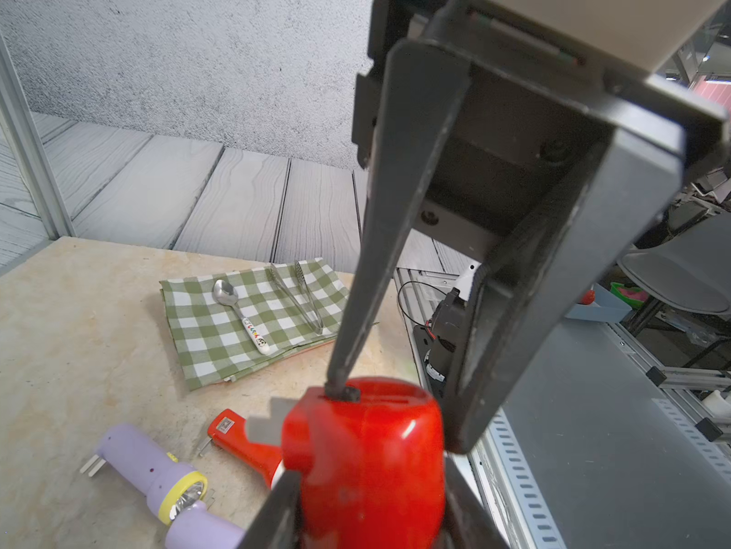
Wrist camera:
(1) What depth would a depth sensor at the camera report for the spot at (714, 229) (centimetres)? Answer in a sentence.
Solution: The spot at (714, 229) is at a depth of 115.3 cm.
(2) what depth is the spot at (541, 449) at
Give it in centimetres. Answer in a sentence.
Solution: Along the camera's viewing axis, the spot at (541, 449) is 43.4 cm out.
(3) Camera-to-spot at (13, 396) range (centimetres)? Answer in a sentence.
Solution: From the lens, the spot at (13, 396) is about 34.3 cm away.
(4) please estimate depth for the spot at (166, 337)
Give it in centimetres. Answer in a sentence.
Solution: The spot at (166, 337) has a depth from the camera of 45.1 cm.
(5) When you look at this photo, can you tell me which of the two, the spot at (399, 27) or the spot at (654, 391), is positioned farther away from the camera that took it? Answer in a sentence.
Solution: Depth comparison of the spot at (399, 27) and the spot at (654, 391): the farther is the spot at (654, 391).
